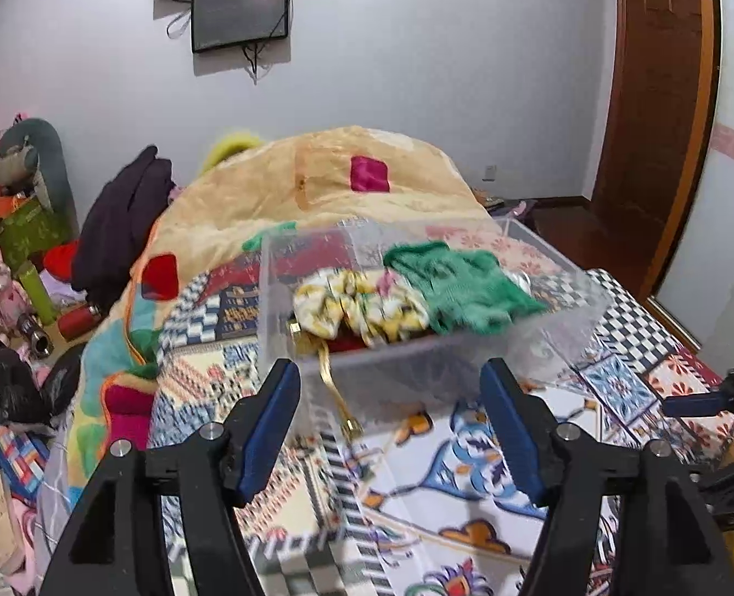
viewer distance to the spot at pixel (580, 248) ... 1.58 m.
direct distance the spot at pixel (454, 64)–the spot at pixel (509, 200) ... 0.72 m.
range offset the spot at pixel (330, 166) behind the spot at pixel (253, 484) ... 0.59 m.
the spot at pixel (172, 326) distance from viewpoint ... 0.33 m.
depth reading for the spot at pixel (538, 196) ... 1.88 m.
